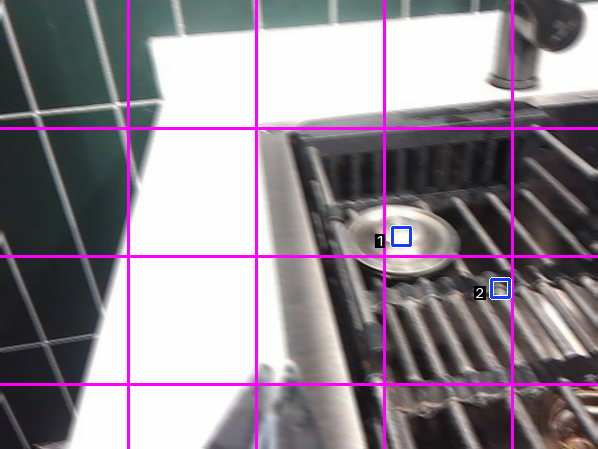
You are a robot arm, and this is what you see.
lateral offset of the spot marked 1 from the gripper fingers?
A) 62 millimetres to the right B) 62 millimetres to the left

A

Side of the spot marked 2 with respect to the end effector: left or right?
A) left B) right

B

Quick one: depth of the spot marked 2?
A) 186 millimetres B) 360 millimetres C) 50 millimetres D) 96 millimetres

B

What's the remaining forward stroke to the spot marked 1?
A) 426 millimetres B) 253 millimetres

B

